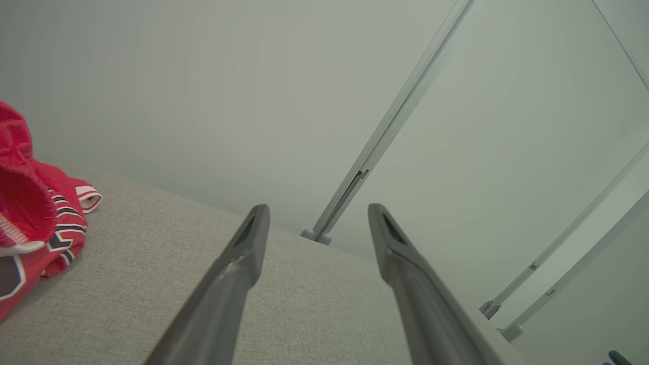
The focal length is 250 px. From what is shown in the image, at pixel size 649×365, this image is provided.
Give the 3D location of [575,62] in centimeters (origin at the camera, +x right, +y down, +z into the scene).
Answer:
(77.5, -40.8, 72.5)

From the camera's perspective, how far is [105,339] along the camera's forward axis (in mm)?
190

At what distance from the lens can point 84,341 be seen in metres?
0.182

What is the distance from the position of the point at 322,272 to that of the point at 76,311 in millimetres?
308

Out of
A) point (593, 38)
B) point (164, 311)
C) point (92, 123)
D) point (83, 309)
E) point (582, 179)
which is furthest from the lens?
point (582, 179)

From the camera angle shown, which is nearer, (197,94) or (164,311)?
(164,311)

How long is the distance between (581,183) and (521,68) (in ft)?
2.063

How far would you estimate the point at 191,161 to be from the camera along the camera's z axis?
652 millimetres

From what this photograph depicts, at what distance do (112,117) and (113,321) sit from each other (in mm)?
562

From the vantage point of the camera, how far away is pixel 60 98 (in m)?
0.526

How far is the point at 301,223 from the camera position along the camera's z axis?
815mm

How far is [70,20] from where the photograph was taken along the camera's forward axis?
0.469 m

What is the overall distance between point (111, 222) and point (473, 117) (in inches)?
35.19

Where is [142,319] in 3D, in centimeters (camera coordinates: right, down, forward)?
(-16.5, 11.4, 21.8)

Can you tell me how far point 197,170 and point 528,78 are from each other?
995mm

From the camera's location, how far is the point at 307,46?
58.9cm

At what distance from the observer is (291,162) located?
71.1 cm

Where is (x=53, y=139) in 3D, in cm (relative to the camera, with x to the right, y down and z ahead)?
(-64.4, -12.9, 55.7)

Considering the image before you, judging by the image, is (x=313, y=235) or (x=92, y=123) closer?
(x=92, y=123)

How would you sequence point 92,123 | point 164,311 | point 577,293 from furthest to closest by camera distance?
point 577,293 → point 92,123 → point 164,311

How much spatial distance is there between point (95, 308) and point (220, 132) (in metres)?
0.505

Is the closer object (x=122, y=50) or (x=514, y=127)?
(x=122, y=50)

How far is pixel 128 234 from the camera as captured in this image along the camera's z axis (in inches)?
11.42
